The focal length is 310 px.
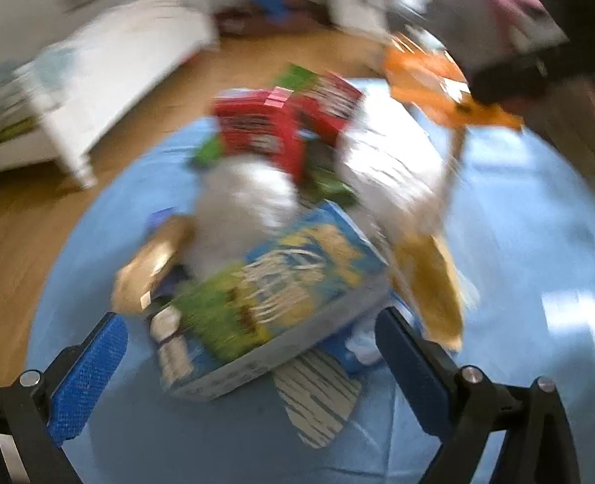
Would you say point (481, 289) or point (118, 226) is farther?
point (118, 226)

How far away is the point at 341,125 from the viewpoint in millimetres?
225

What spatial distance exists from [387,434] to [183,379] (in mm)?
111

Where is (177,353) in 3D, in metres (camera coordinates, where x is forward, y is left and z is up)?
(0.142, 0.060, -0.058)

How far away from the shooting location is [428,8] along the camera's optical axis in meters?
0.657

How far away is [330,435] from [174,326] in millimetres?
102

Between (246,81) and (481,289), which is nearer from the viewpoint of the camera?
(481,289)

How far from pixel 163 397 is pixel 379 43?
2633 millimetres

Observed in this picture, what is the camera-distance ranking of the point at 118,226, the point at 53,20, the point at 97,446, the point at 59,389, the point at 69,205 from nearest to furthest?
the point at 59,389, the point at 97,446, the point at 118,226, the point at 69,205, the point at 53,20

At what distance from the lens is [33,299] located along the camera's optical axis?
2.804ft

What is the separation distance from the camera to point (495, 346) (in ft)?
0.509

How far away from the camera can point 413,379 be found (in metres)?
0.083

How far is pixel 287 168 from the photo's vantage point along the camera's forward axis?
8.23 inches

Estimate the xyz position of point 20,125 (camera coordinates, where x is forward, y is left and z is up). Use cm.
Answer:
(98.6, 138.1, 59.1)

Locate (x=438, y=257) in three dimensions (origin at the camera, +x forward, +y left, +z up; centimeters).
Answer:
(15.6, -7.8, -0.9)

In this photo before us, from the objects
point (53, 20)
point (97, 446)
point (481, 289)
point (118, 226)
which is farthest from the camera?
point (53, 20)

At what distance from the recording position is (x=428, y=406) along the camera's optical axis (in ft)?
0.239

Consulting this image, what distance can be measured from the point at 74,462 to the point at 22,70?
1.388 metres

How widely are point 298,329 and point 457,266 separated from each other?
12.6 cm

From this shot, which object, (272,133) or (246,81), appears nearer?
(272,133)

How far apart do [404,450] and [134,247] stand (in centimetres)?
23.9

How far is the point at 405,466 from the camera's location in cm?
12.2

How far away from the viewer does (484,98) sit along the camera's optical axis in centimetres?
10.2
